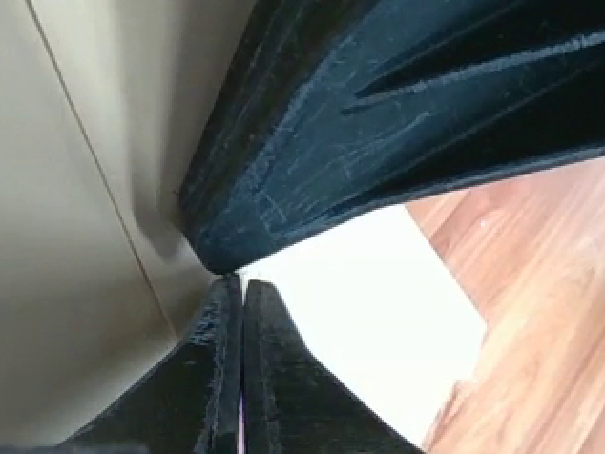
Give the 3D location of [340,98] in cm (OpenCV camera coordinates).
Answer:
(0.5, -1.8, 11.5)

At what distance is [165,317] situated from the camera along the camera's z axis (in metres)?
0.14

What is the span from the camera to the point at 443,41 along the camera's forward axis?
0.12m

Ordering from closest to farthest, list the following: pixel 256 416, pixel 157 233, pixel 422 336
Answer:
pixel 256 416 < pixel 157 233 < pixel 422 336

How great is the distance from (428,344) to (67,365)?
0.415 feet

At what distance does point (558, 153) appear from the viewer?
131mm

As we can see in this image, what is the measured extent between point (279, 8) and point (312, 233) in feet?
0.12

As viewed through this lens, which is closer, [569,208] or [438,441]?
[438,441]

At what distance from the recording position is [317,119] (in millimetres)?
117

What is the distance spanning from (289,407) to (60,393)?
0.06m

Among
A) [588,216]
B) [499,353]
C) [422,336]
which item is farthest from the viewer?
[588,216]

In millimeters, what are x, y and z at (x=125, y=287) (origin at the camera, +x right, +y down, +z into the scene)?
(-30, 10, 135)

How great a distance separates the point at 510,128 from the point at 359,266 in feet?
0.22

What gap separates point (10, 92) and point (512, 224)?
0.18 metres

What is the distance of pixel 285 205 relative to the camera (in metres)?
0.13

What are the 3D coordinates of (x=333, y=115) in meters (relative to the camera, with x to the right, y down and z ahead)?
(0.004, -0.016, 0.117)

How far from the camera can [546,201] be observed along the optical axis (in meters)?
0.28

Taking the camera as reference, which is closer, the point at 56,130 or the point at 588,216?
the point at 56,130

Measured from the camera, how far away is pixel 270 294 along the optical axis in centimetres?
13.3

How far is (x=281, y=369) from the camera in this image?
10.1cm

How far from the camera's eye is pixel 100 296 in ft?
0.43
